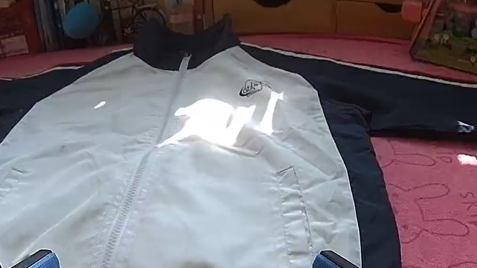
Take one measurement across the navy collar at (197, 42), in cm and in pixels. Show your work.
True size ≈ 17.1 cm
Opposite edges: (134, 49), (238, 39)
Size in pixels = √((238 - 134)² + (49 - 39)²) = 104 px
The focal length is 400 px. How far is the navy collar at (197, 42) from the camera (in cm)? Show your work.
Distance from the camera = focal length · true size / size in pixels = 400 · 17.1 / 104 = 65.8 cm
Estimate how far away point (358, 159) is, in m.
0.367
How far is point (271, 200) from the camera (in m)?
0.329
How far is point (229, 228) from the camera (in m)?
0.307
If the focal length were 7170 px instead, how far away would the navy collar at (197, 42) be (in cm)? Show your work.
Distance from the camera = focal length · true size / size in pixels = 7170 · 17.1 / 104 = 1178.9 cm
